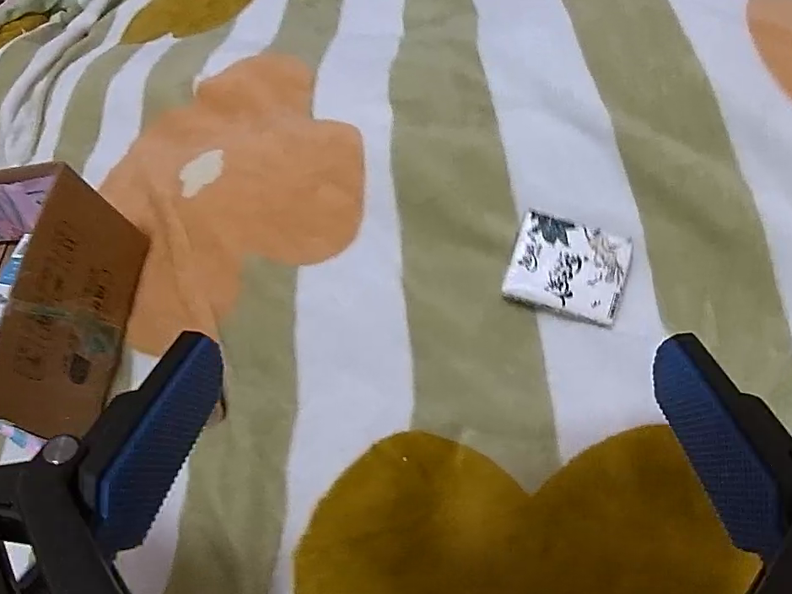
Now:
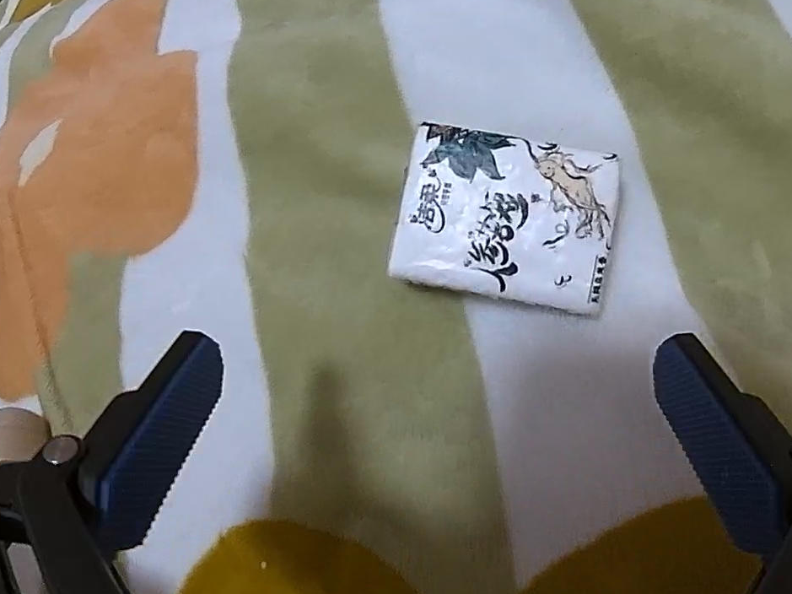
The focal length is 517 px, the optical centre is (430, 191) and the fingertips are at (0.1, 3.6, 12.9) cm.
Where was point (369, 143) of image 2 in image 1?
[487, 213]
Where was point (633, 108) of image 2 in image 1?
[643, 212]
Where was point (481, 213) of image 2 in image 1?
[556, 263]
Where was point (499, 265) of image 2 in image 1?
[562, 292]
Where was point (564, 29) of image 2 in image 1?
[611, 162]
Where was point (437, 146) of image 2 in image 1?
[536, 224]
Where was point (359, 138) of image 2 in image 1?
[481, 210]
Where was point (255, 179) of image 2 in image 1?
[407, 226]
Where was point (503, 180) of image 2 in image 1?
[569, 246]
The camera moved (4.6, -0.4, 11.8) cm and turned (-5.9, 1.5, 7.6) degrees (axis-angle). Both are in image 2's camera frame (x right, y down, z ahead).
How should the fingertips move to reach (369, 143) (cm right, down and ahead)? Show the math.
Same point in image 1: (487, 213)
Lens distortion: small
Corrected for the turn = (487, 213) rotated by (5.9, -1.5, -7.6) degrees = (472, 153)
Parallax in x = 472 - 369 = 103 px
Pixels from centre = 472 - 430 = 42 px
Depth = (focal length * move right - pixels from centre * move ahead) / parallax = (517 * 4.6 - 42 * 11.8) / 103 = (2378.2 - 495.6) / 103 = 1882.6 / 103 = 18.3 cm
Right of the camera = (x - centre x) * depth / focal length = (369 - 430) * 18.3 / 517 = -2.2 cm
Down from the camera = (y - centre y) * depth / focal length = (143 - 191) * 18.3 / 517 = -1.7 cm
Offset = (right, down, depth) - fingertips = (-2.2, -1.7, 18.3) - (0.1, 3.6, 12.9) = (-2.3, -5.3, 5.4) cm
Is that point where the fingertips would close? no
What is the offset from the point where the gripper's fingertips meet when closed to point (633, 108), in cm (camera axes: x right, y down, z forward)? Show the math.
Same point in image 1: (643, 212)
Lens distortion: too large to triangulate
Depth ≈ 15.4 cm
Right of the camera ≈ 6.4 cm
Down from the camera ≈ -2.6 cm
Offset = (right, down, depth) - fingertips = (6.4, -2.6, 15.4) - (0.1, 3.6, 12.9) = (6.3, -6.2, 2.5) cm
Is that point where the fingertips would close? no
